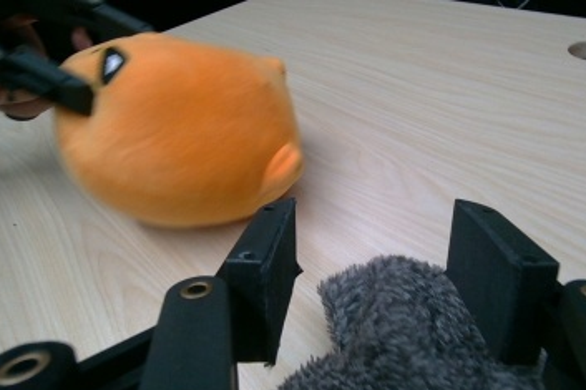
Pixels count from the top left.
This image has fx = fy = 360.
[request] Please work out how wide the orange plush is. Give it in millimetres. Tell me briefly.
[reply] About 133mm.
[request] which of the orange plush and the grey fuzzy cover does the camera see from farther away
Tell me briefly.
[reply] Probably the orange plush.
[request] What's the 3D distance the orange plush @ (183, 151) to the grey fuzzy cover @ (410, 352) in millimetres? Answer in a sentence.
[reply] That's roughly 151mm.
